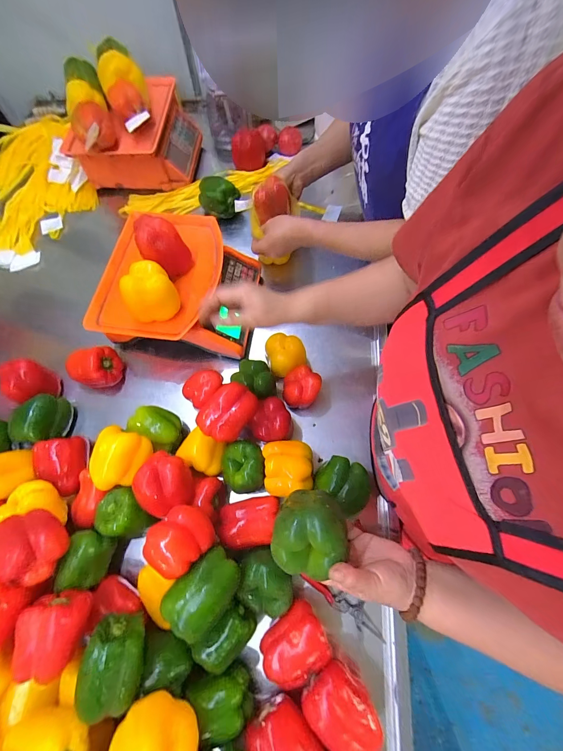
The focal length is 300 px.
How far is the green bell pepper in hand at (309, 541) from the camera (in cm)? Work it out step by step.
Opposite edges: (313, 489), (313, 580)
True size ≈ 10.7 cm
Apparent size = 580 - 489 = 91 px
Depth = focal length · true size / apparent size = 300 · 10.7 / 91 = 35.3 cm
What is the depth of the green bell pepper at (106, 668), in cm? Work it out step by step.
Opposite edges: (111, 613), (96, 724)
True size ≈ 13.6 cm
Apparent size = √((111 - 96)² + (724 - 613)²) = 112 px
Depth = focal length · true size / apparent size = 300 · 13.6 / 112 = 36.4 cm
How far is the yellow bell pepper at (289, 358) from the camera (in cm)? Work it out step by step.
Opposite edges: (282, 332), (282, 378)
True size ≈ 8.7 cm
Apparent size = 378 - 332 = 46 px
Depth = focal length · true size / apparent size = 300 · 8.7 / 46 = 56.7 cm
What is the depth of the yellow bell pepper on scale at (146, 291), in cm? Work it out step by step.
Opposite edges: (132, 263), (170, 319)
True size ≈ 11.5 cm
Apparent size = √((170 - 132)² + (319 - 263)²) = 68 px
Depth = focal length · true size / apparent size = 300 · 11.5 / 68 = 50.7 cm
